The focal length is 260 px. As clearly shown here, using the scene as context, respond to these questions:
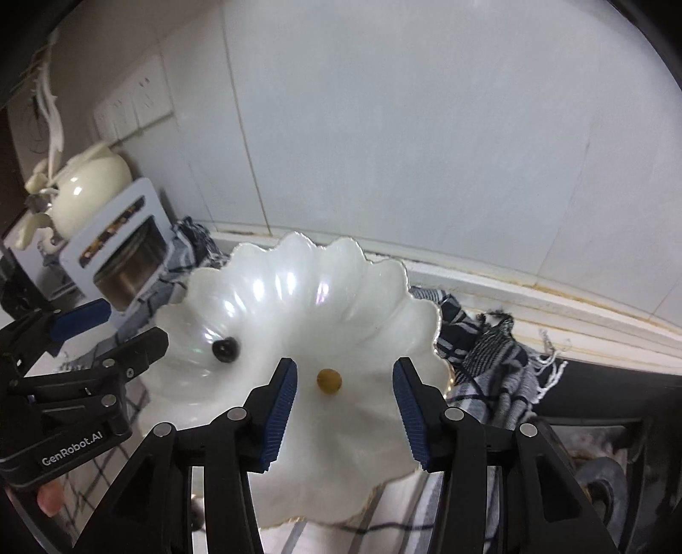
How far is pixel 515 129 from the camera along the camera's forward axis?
14.8cm

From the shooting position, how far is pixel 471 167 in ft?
0.629

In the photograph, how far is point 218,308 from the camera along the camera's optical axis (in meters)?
0.275

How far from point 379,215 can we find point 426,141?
3.79 inches

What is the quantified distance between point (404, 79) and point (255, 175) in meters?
0.195

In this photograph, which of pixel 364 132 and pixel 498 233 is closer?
pixel 364 132

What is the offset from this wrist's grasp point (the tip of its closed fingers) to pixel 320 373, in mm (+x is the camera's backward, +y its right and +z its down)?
(-102, -23, 36)

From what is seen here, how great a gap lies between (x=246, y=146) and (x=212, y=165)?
6.7 centimetres

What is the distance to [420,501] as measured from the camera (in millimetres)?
156

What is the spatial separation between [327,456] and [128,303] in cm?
36.2

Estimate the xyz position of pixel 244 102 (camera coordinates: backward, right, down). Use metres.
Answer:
(-0.202, -0.102, -0.194)

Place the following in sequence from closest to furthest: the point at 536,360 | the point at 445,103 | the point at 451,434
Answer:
the point at 451,434, the point at 445,103, the point at 536,360

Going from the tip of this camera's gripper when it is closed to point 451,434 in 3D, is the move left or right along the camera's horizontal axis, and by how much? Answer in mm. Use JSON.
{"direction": "right", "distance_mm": 31}

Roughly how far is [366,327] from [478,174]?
0.613ft

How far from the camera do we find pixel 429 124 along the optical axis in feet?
0.581

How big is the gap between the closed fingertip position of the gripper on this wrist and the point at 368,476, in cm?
9.8

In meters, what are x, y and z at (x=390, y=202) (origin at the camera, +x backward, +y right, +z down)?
(-0.250, 0.045, -0.091)

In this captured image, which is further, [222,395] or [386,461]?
[222,395]

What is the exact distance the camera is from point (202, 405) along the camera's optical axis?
0.220 meters

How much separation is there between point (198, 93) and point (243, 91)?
67mm

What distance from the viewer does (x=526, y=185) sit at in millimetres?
180

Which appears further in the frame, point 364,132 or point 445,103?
point 364,132

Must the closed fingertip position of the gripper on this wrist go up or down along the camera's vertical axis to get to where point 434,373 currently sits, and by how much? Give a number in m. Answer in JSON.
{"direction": "down", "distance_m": 0.026}

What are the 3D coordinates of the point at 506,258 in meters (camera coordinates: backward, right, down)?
(-0.244, 0.175, -0.038)

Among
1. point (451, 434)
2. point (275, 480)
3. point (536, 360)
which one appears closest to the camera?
point (451, 434)

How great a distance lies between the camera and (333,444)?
202 millimetres

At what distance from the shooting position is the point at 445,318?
0.858 ft
